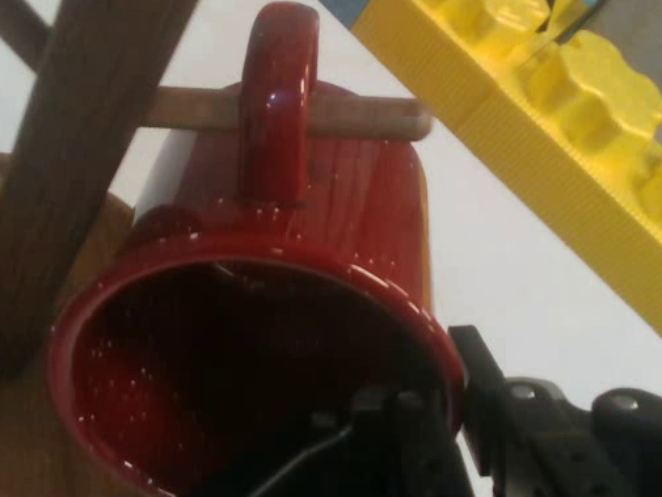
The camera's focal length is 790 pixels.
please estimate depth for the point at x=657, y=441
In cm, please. From the viewpoint of this photo, the point at x=657, y=441 is 14.0 centimetres away.
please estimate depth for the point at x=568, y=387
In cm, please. From the viewpoint of this photo, the point at x=568, y=387 is 41.4 centimetres away.
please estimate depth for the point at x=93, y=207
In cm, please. From the viewpoint of this photo, the point at x=93, y=207 is 19.5 centimetres away.
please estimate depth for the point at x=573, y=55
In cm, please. From the viewpoint of this photo, the point at x=573, y=55 is 75.2 centimetres away.
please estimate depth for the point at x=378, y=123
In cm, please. From the viewpoint of this photo, the point at x=378, y=123 is 16.9 centimetres away.
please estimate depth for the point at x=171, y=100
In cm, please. From the viewpoint of this photo, the point at x=171, y=100 is 17.5 centimetres away.
